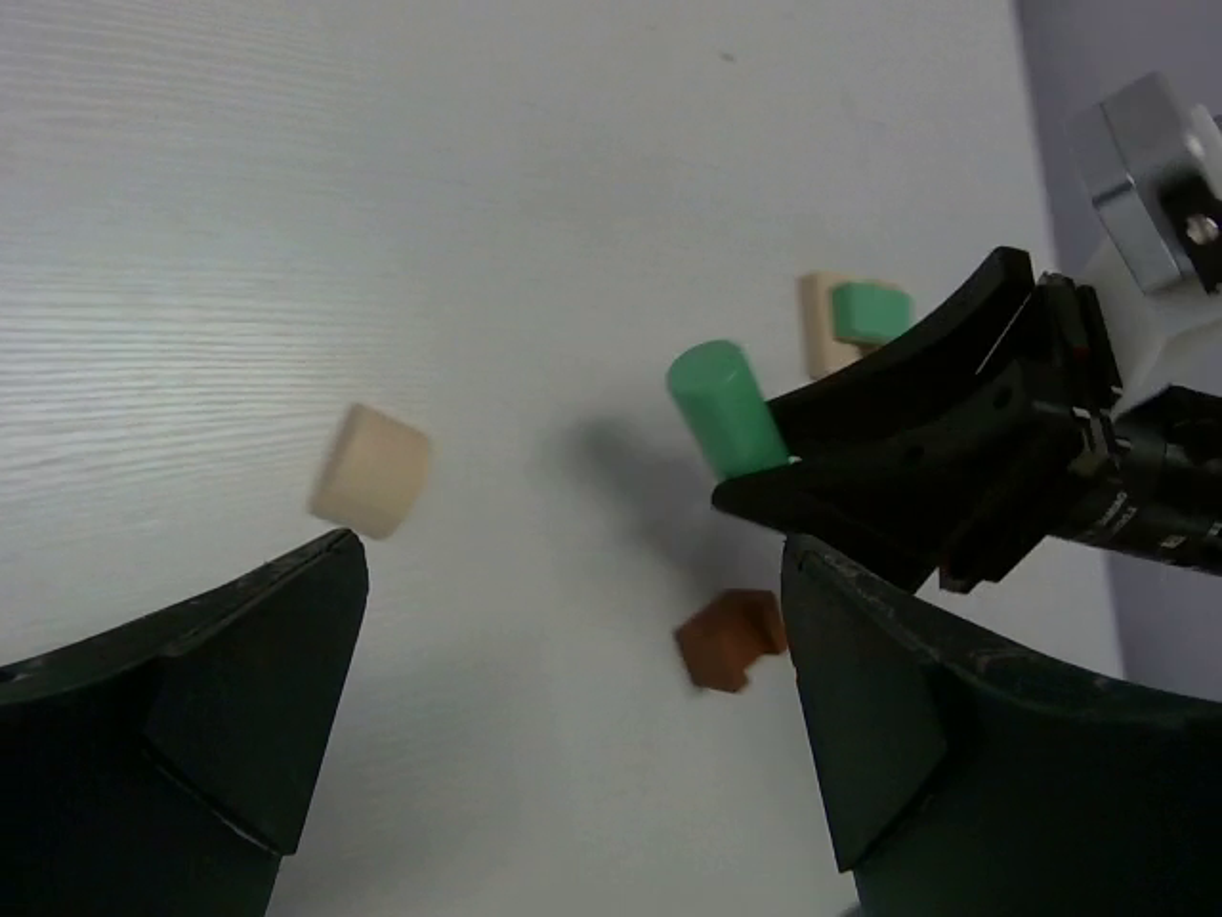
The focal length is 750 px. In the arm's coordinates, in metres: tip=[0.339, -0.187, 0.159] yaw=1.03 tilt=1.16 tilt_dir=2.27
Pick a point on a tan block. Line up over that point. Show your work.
Tan block: at (375, 472)
Where the gripper would land: (340, 565)
Error right in the image ~ 0.004 m
Error up in the image ~ 0.032 m
Image right, in the arm's axes = (cos(yaw), sin(yaw)) = (cos(1.03), sin(1.03)) = (0.515, 0.857)
Image up, in the arm's axes = (-sin(yaw), cos(yaw)) = (-0.857, 0.515)
Move = error right * image right + error up * image up = 0.004 * (0.515, 0.857) + 0.032 * (-0.857, 0.515) = (-0.025, 0.020) m
New position = tip + move = (0.339, -0.187) + (-0.025, 0.020) = (0.314, -0.167) m
Length of the move = sqrt((-0.025)**2 + 0.020**2) = 0.032 m
Lined up already (within 0.02 m)? 0.032 >= 0.02, so no
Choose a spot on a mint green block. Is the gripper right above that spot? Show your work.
Mint green block: at (711, 381)
Where the gripper would land: (340, 565)
Error right in the image ~ 0.103 m
Error up in the image ~ 0.066 m
Image right, in the arm's axes = (cos(yaw), sin(yaw)) = (cos(1.03), sin(1.03)) = (0.515, 0.857)
Image up, in the arm's axes = (-sin(yaw), cos(yaw)) = (-0.857, 0.515)
Move = error right * image right + error up * image up = 0.103 * (0.515, 0.857) + 0.066 * (-0.857, 0.515) = (-0.004, 0.122) m
New position = tip + move = (0.339, -0.187) + (-0.004, 0.122) = (0.335, -0.065) m
Length of the move = sqrt((-0.004)**2 + 0.122**2) = 0.122 m
Lined up (within 0.02 m)? 0.122 >= 0.02, so no
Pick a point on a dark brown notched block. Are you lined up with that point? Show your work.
Dark brown notched block: at (736, 629)
Where the gripper would land: (340, 565)
Error right in the image ~ 0.176 m
Error up in the image ~ -0.026 m
Image right, in the arm's axes = (cos(yaw), sin(yaw)) = (cos(1.03), sin(1.03)) = (0.515, 0.857)
Image up, in the arm's axes = (-sin(yaw), cos(yaw)) = (-0.857, 0.515)
Move = error right * image right + error up * image up = 0.176 * (0.515, 0.857) + (-0.026) * (-0.857, 0.515) = (0.113, 0.137) m
New position = tip + move = (0.339, -0.187) + (0.113, 0.137) = (0.452, -0.050) m
Length of the move = sqrt(0.113**2 + 0.137**2) = 0.178 m
Lined up (within 0.02 m)? 0.178 >= 0.02, so no
